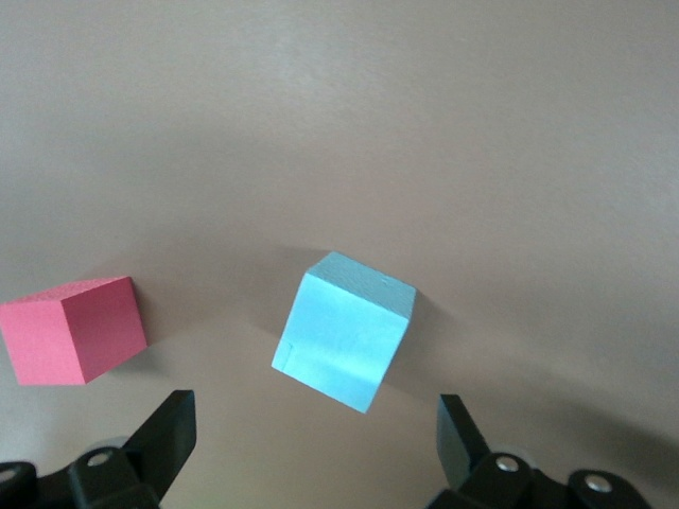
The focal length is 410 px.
The distance between the lens and the surface at <385, 389> is 281 mm.
Depth-wise, of the surface at <579, 226> and the surface at <211, 109>, the nearer is the surface at <579, 226>.
Seen from the camera, the surface at <588, 370> lies at a depth of 246 mm.
